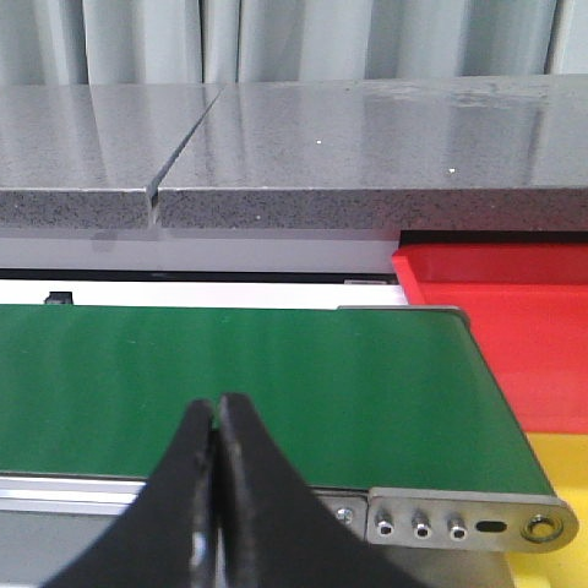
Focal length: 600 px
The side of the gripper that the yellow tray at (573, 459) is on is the right.
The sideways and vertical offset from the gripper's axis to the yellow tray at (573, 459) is 19.3 centimetres right and 13.8 centimetres down.
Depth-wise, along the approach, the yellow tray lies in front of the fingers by 18.1 centimetres.
